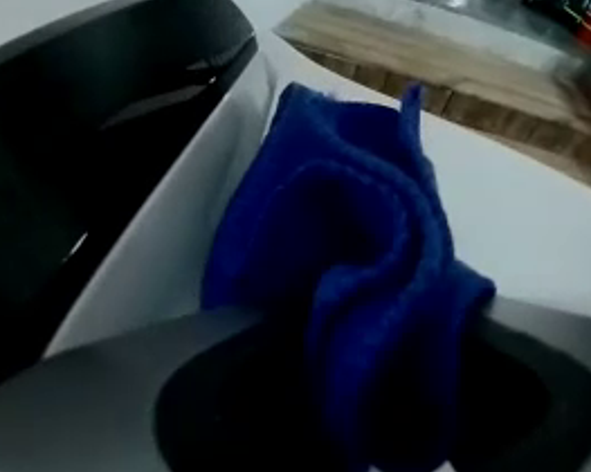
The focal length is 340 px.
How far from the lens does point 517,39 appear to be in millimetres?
824

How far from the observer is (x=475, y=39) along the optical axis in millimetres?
871

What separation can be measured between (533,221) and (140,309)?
7.49 inches

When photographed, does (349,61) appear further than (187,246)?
Yes

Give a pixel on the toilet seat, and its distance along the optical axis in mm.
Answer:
(585, 214), 171 mm

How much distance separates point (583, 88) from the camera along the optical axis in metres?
0.810

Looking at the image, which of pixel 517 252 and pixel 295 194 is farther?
pixel 517 252

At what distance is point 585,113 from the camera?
0.746 m

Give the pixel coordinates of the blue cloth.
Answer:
(338, 252)

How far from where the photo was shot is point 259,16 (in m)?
0.654

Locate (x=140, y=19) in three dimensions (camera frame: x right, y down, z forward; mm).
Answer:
(-54, -65, 93)

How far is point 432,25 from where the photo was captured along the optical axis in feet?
2.902

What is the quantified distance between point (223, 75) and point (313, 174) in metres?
0.061

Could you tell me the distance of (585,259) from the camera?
0.162 metres

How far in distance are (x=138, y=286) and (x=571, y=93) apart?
1.239 m

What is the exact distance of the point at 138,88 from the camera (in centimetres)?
8.8

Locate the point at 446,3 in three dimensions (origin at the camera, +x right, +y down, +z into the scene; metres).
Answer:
(0.501, -0.766, 0.883)

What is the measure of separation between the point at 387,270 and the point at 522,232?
0.133 metres

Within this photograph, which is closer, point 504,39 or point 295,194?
point 295,194
